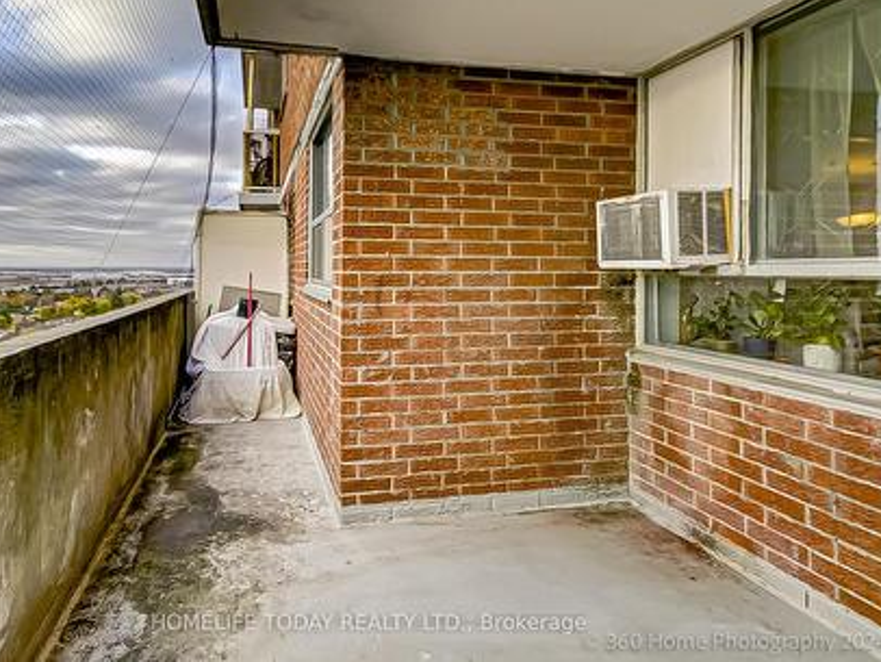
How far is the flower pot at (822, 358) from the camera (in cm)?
242.3
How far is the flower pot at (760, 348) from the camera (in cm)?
273.6
